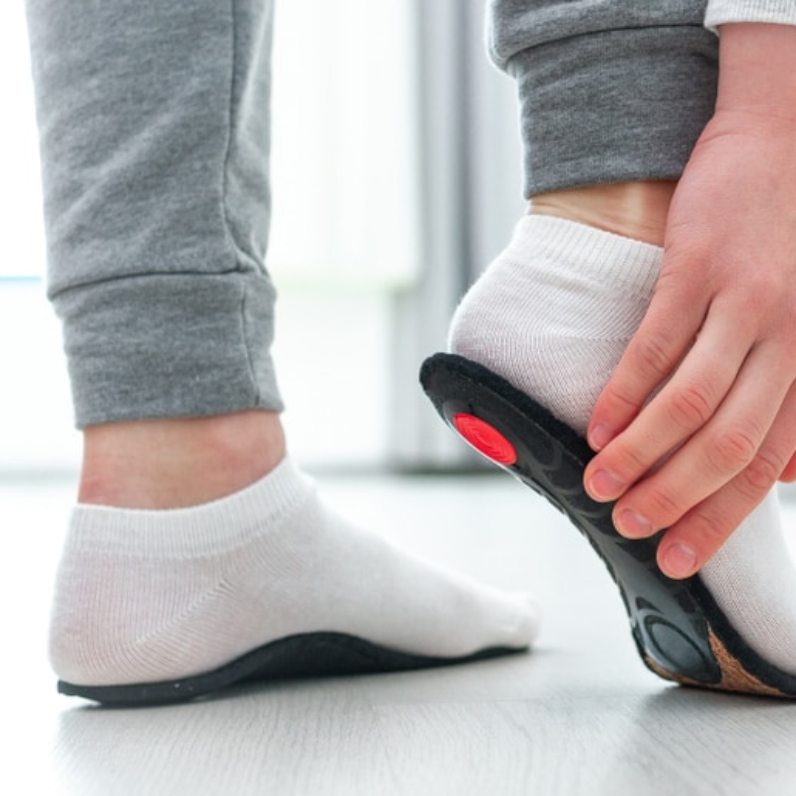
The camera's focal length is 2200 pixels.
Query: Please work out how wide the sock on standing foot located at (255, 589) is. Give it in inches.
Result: 3.0 in
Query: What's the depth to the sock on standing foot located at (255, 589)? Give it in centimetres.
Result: 96.2 cm
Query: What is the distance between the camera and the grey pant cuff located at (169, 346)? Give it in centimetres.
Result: 92.4 cm
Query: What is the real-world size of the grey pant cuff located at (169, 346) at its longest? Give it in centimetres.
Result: 8.6 cm
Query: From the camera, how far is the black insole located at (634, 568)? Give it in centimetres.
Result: 88.2 cm
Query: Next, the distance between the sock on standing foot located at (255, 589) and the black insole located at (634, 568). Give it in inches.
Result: 7.3 in
